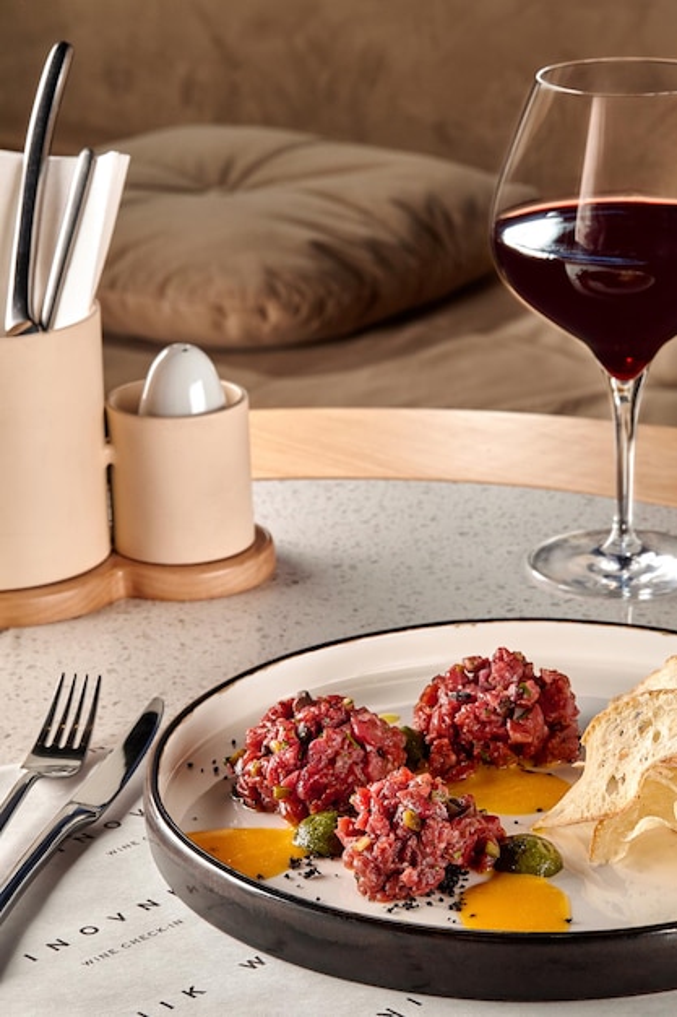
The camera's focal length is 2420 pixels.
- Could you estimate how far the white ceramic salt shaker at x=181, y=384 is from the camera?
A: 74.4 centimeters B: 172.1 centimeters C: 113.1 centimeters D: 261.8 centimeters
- C: 113.1 centimeters
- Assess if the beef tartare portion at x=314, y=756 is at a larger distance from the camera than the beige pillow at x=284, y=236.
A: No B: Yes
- A: No
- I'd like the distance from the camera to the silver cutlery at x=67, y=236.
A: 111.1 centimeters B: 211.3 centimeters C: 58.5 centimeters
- A: 111.1 centimeters
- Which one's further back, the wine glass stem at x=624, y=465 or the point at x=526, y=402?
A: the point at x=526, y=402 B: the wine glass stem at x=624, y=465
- A: the point at x=526, y=402
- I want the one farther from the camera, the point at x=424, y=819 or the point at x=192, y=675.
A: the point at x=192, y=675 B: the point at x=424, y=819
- A: the point at x=192, y=675
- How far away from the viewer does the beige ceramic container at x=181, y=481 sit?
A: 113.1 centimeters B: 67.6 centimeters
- A: 113.1 centimeters
